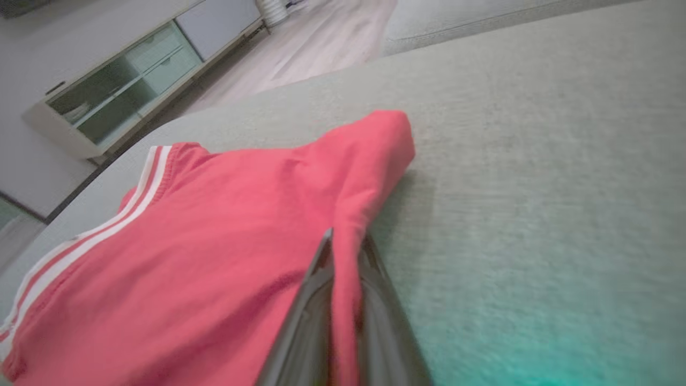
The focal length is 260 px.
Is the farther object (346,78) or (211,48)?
(211,48)

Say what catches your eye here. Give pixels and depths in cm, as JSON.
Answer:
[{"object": "garment", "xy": [214, 241], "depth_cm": 12.4}]

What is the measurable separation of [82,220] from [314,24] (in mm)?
2400

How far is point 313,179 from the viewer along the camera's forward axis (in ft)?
0.419

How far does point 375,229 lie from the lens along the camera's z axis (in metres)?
0.117

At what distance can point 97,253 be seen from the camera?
5.52 inches

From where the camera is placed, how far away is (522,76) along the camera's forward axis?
0.486ft

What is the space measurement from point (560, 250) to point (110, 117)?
2218 millimetres

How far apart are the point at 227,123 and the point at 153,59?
2.014 meters

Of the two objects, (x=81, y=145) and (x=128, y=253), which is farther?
(x=81, y=145)

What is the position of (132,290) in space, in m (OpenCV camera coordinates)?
(-0.099, 0.036, 0.121)

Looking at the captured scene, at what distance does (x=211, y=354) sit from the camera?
9.5 centimetres

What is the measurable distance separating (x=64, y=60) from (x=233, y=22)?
125.4 centimetres

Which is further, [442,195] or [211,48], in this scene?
[211,48]

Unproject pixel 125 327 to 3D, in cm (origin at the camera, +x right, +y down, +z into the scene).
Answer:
(-9.4, 4.9, 11.1)

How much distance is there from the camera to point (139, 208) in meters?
0.183

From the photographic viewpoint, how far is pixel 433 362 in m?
0.081

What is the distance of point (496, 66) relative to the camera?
0.165m
